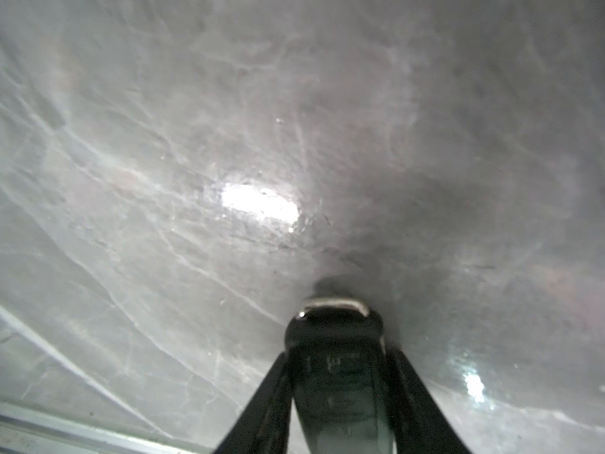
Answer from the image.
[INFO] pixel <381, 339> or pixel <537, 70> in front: pixel <537, 70>
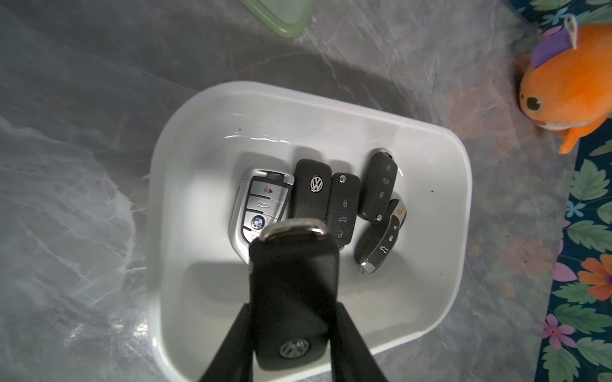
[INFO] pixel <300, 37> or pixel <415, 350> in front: pixel <300, 37>
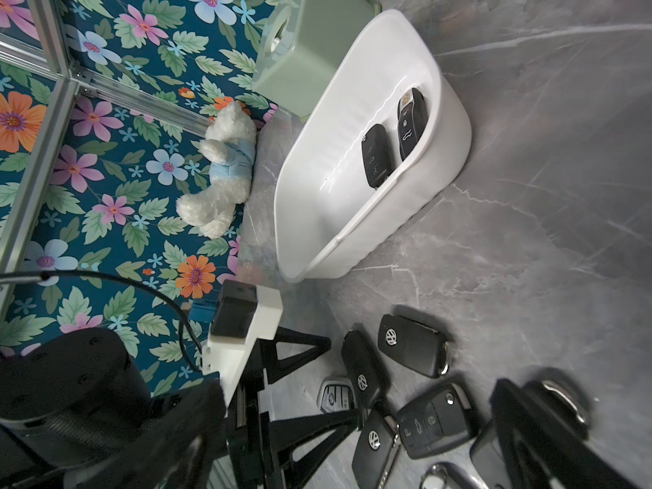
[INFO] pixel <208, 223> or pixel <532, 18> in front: pixel <532, 18>
